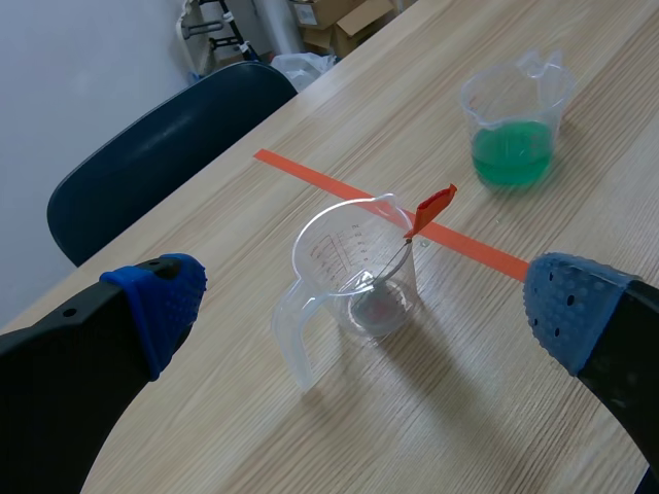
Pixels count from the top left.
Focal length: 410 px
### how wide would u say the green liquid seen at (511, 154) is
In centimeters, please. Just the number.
7.1

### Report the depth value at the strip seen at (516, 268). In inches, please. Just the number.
13.4

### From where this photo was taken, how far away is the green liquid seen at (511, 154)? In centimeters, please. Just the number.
37.5

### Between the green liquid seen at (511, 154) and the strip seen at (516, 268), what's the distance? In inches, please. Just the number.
4.4

